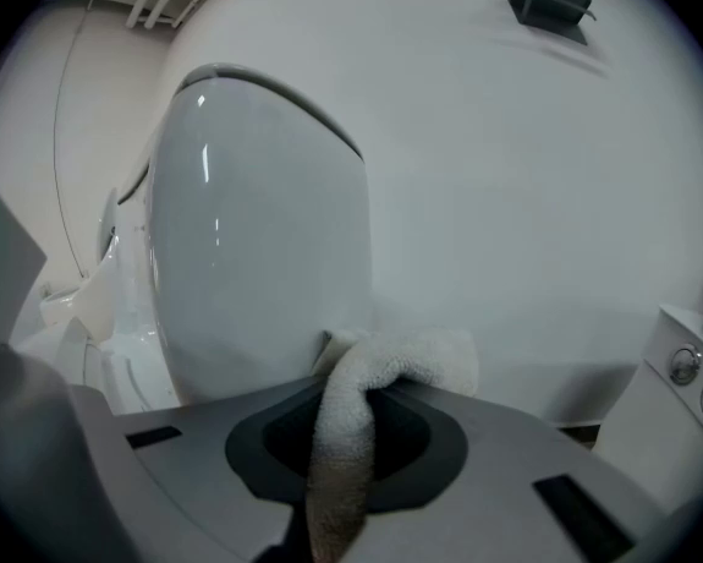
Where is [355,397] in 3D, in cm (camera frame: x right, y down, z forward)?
(0.2, 5.5, 7.8)

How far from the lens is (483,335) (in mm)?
325

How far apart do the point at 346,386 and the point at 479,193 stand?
36.0 cm

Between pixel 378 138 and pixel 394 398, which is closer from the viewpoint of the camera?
pixel 394 398

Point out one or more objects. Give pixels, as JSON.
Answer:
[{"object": "white lid", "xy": [261, 236]}]

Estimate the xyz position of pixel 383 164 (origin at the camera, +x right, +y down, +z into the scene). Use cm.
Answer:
(6.2, -22.5, 31.7)

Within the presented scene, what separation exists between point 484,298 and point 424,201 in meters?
0.22

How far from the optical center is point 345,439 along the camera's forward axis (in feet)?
0.23

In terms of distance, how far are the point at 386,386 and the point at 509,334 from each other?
380 mm

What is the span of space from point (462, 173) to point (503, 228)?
12.1 cm

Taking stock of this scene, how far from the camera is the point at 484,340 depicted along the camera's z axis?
326 mm

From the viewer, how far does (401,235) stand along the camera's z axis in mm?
343

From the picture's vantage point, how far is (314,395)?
0.248ft

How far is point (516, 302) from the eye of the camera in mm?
284

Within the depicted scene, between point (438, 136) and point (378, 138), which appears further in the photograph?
point (378, 138)

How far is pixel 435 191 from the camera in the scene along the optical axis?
0.30 meters

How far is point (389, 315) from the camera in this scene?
0.40 metres
